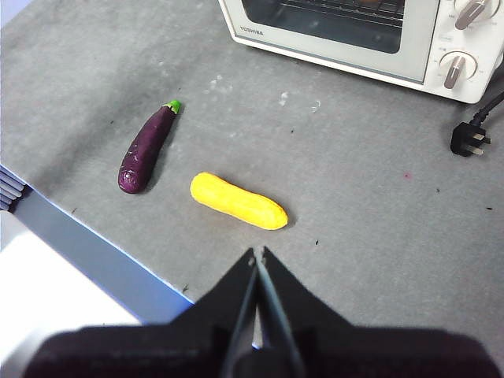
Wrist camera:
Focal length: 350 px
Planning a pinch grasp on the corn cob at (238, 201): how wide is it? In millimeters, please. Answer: 36
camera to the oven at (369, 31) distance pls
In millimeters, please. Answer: 412
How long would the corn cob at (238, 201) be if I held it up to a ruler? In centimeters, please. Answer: 12.9
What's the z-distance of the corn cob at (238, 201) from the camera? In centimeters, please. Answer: 41.2
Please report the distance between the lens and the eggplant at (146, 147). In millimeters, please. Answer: 486
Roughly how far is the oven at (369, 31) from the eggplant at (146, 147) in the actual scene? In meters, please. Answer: 0.318
